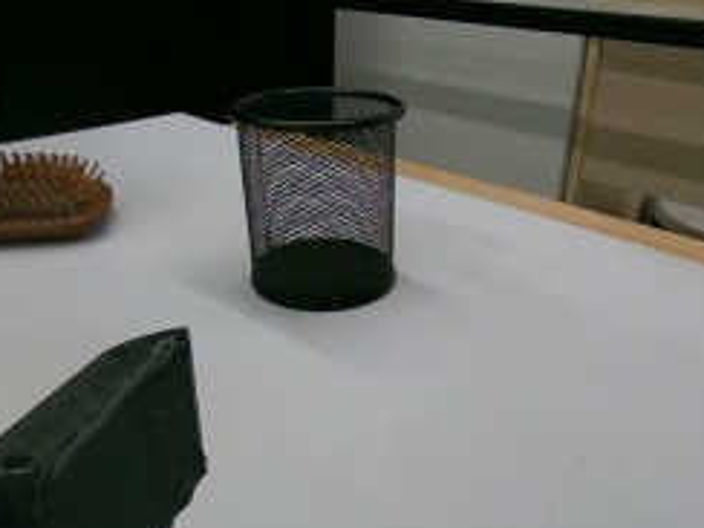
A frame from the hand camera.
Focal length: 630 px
### How wide does the cup located at 315,131 measure?
2.9 inches.

### Need depth of the cup located at 315,131 from the camera.
11.2 inches.

